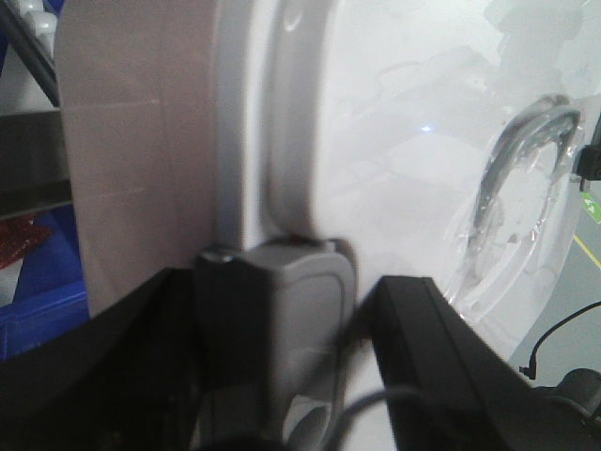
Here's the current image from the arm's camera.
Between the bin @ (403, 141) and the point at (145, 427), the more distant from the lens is the bin @ (403, 141).
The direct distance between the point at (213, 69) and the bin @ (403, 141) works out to 50 mm.
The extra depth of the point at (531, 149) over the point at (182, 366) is 85 mm.
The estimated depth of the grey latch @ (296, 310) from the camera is 90 mm.
